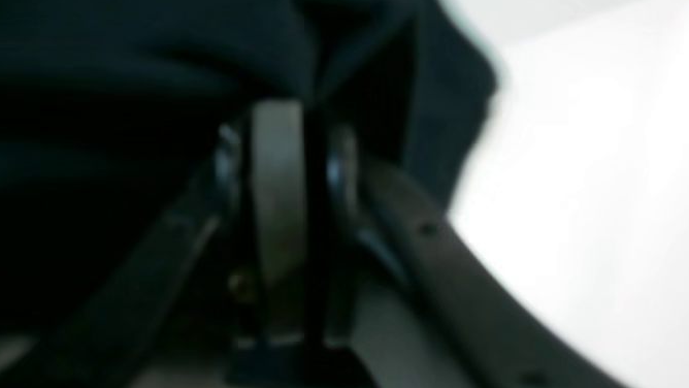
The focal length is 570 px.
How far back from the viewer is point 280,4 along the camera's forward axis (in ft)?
0.70

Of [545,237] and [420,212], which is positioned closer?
[420,212]

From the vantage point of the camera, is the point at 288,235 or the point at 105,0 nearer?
the point at 288,235

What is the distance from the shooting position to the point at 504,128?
256mm

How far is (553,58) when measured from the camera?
27.2 centimetres

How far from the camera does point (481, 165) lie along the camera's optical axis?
0.25 metres

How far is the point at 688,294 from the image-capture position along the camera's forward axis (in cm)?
26.8

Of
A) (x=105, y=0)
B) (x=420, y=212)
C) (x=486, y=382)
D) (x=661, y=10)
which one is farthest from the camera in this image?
(x=661, y=10)

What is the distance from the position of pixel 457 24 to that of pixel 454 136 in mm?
55

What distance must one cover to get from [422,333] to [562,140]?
0.22 metres

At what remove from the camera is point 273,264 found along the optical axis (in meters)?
0.10

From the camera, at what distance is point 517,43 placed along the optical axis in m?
0.27

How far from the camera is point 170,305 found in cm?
6.9

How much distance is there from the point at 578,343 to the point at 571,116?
101 millimetres

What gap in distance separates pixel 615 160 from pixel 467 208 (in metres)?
0.08

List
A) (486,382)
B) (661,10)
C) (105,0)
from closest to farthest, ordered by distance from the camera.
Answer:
(486,382)
(105,0)
(661,10)

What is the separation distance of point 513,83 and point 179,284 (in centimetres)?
22.2

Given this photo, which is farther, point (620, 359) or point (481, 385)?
point (620, 359)

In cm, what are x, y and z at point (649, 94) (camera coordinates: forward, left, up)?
(28.5, -14.8, 4.9)

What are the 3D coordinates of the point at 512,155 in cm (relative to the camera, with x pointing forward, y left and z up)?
(25.4, -7.3, 1.7)

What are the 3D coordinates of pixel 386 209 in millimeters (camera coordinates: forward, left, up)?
(88, -6, -2)

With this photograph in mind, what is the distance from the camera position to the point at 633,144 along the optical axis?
0.28 m

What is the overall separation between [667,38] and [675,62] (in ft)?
0.04
